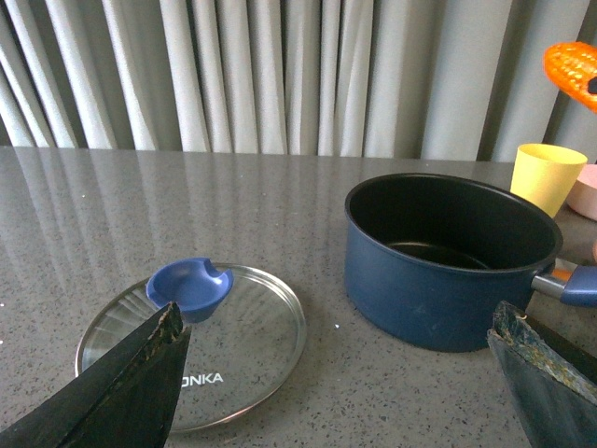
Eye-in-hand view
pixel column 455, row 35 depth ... 23.0 inches
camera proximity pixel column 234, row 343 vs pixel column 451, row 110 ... Pixel column 234, row 343
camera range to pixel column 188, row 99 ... 25.5 inches
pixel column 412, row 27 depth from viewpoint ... 22.7 inches
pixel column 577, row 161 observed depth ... 17.9 inches
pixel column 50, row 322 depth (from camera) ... 12.1 inches
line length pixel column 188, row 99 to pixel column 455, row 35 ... 17.8 inches
